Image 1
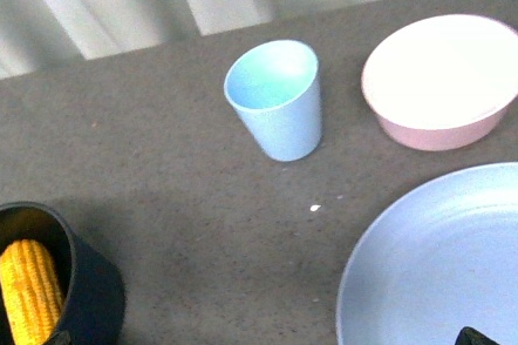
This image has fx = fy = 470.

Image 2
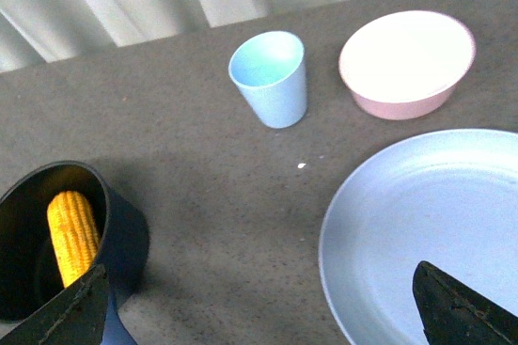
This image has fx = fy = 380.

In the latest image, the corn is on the left.
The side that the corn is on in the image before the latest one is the left.
